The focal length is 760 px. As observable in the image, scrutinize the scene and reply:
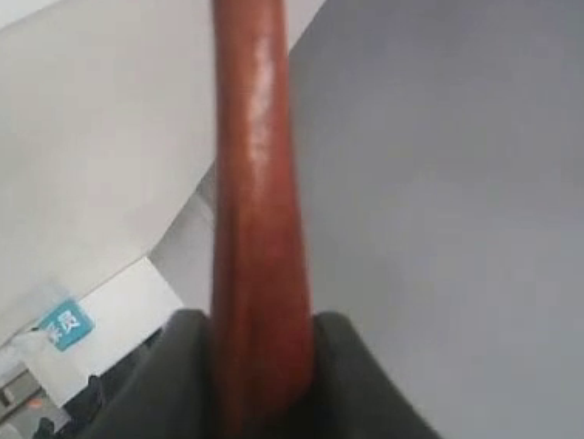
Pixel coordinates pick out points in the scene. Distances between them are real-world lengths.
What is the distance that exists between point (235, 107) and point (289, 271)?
2.3 cm

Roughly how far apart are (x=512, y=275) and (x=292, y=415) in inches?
41.69

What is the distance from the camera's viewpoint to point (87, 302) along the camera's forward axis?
143.7 cm

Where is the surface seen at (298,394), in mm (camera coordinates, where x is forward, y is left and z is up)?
(106, -1, -24)

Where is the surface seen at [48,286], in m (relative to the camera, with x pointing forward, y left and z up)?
(1.101, 0.354, -0.098)

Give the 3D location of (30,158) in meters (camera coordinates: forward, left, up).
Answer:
(0.588, 0.205, 0.048)

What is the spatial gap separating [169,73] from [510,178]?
582mm

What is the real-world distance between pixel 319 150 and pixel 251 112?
112.8 cm

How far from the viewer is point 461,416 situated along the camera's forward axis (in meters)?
1.266

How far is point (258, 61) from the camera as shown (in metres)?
0.096

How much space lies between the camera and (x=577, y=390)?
1.124 m

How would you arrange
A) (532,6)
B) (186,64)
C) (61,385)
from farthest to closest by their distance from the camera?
(61,385), (532,6), (186,64)

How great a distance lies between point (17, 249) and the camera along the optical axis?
79.9 cm

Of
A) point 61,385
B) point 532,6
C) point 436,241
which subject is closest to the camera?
point 532,6

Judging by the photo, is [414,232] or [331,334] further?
[414,232]

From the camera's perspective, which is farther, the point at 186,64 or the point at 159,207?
the point at 159,207

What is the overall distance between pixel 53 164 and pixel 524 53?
0.633 meters

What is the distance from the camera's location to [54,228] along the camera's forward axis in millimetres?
832

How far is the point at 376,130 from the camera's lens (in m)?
1.151

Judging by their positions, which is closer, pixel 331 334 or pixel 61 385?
pixel 331 334

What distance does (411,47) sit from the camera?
1068 millimetres

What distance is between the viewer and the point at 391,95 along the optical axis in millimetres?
1114
